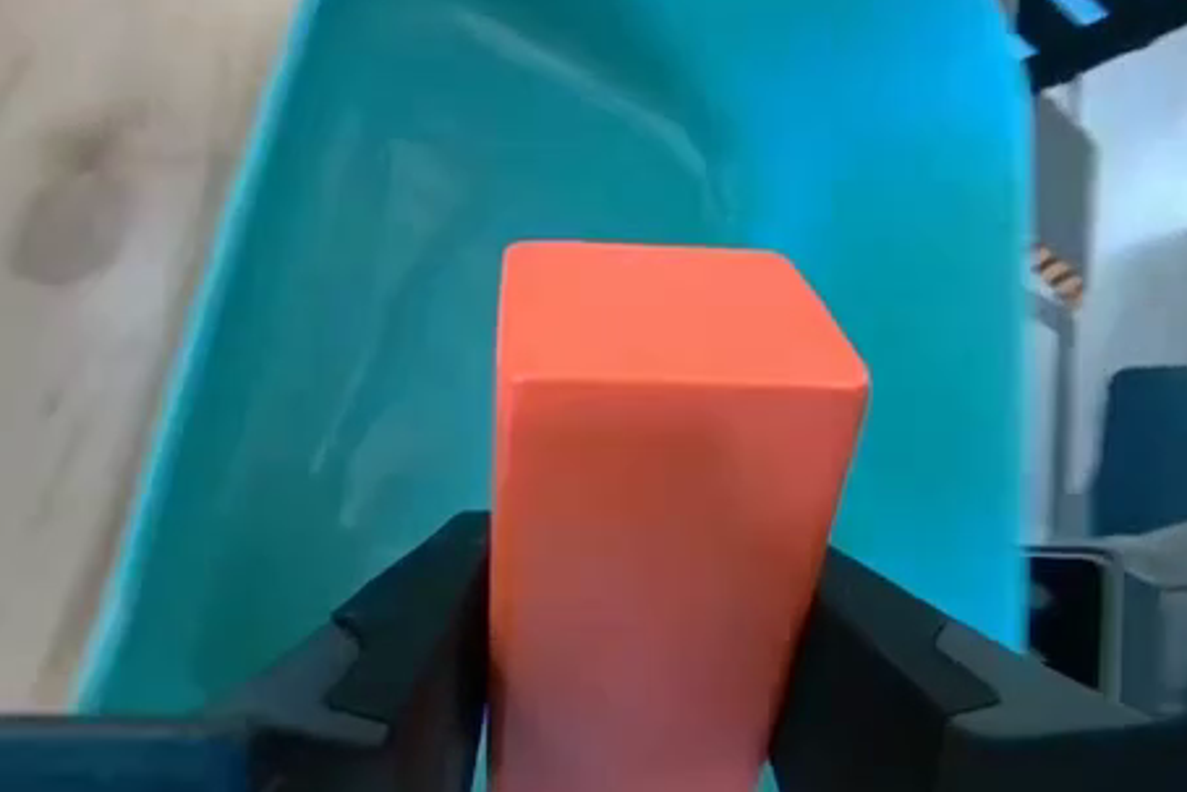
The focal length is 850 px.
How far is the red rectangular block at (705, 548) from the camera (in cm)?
7.7
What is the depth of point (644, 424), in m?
0.07
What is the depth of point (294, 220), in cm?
18.0
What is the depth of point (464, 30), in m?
0.21
